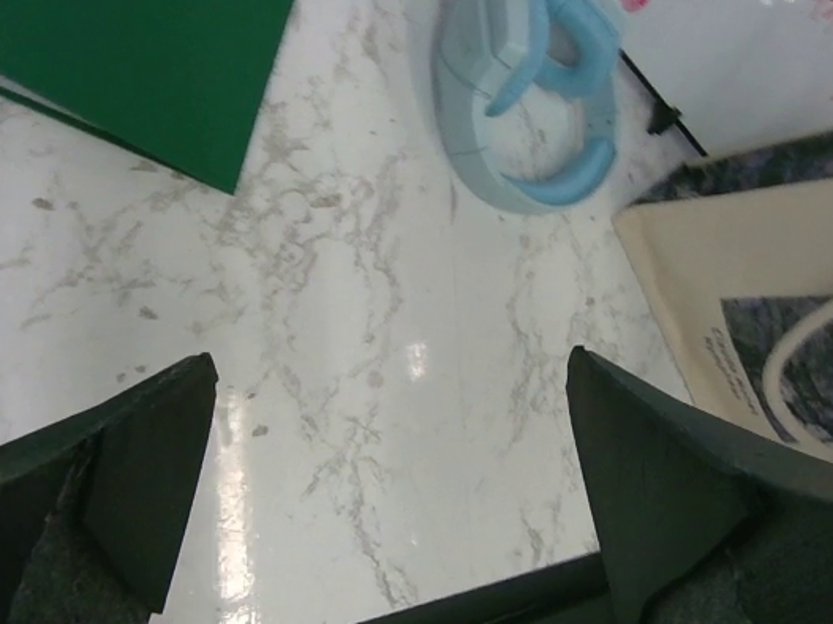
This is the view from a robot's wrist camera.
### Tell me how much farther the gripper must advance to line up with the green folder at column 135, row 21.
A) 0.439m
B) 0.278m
B

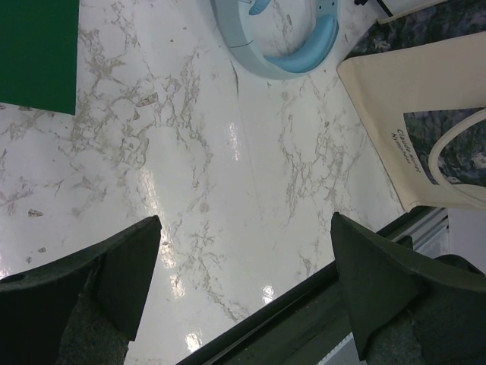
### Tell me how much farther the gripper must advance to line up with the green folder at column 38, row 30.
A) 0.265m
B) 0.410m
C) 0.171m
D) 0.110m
C

